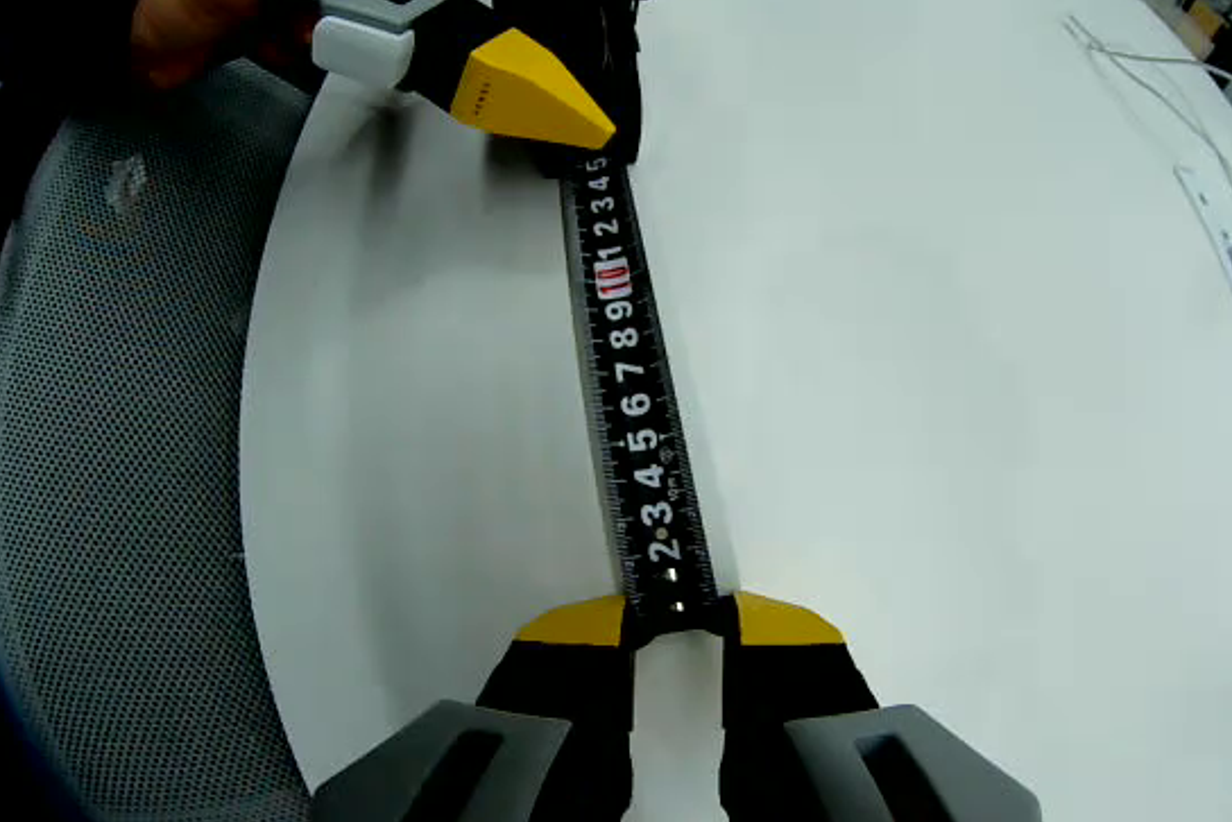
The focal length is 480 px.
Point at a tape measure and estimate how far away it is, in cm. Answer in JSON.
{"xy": [646, 483], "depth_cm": 11.4}
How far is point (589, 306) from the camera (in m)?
0.13
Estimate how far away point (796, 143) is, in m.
0.17
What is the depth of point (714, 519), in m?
0.13
